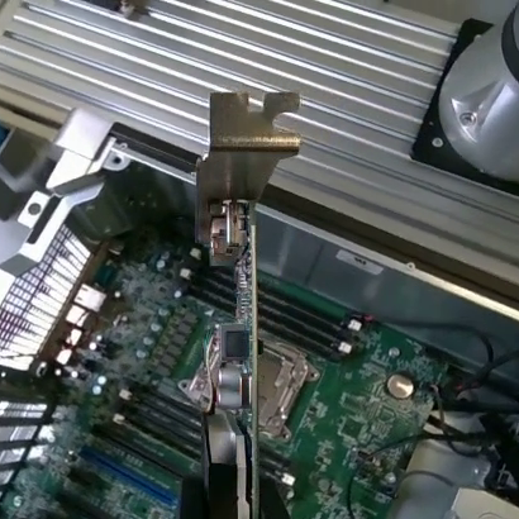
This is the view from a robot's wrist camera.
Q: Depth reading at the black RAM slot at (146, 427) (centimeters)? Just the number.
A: 42.1
